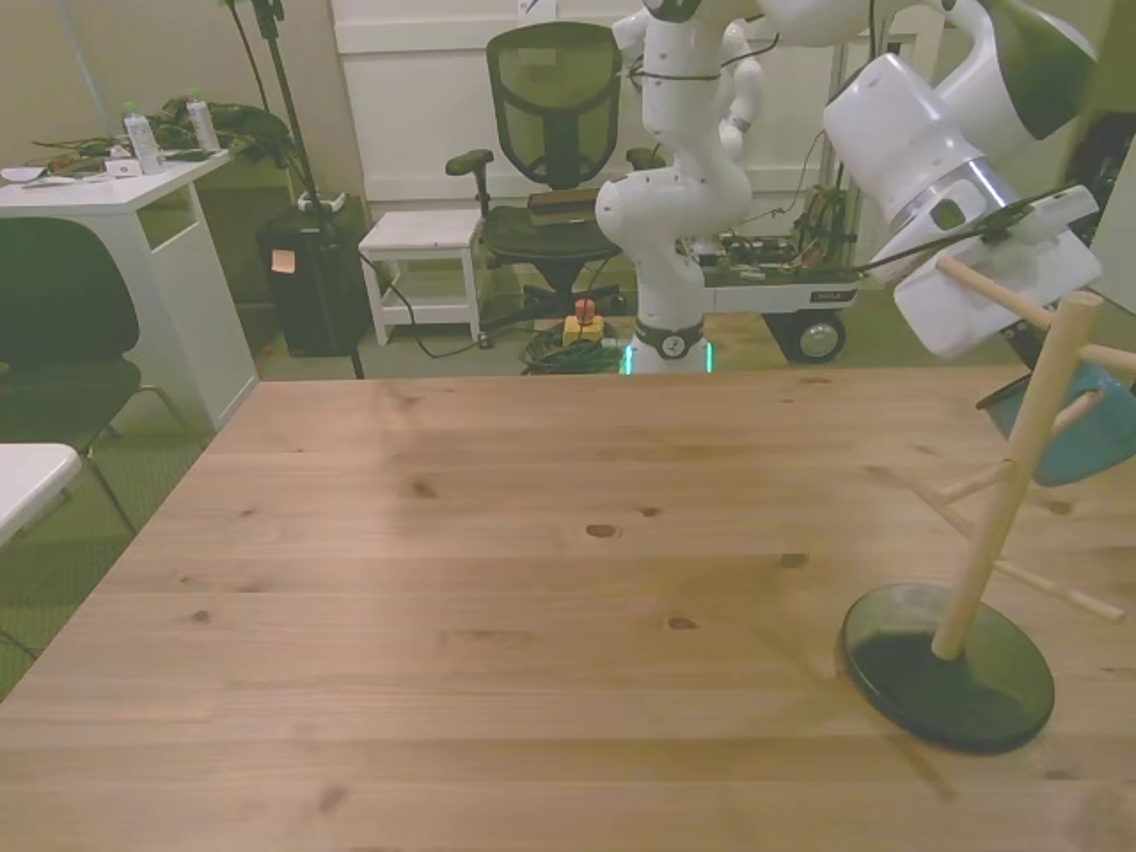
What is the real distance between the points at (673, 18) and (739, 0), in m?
0.080
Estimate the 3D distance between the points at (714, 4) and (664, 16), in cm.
5.9
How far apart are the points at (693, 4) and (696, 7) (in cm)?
1.3
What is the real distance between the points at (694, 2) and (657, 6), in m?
0.044
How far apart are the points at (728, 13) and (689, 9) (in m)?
0.063
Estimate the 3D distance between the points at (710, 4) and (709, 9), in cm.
0.9
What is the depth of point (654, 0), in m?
0.827
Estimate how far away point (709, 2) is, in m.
0.825
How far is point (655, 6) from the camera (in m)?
0.831
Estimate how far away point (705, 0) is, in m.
0.821
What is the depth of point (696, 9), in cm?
82.9
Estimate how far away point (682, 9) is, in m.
0.822
